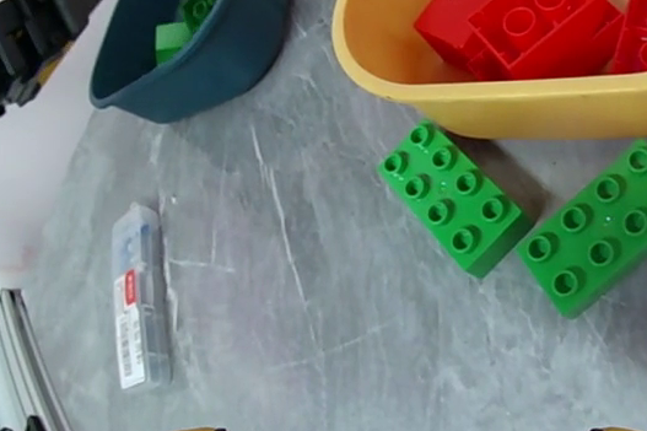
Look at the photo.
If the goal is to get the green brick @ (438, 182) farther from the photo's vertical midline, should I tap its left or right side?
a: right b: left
b

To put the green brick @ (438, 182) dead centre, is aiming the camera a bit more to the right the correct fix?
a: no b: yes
b

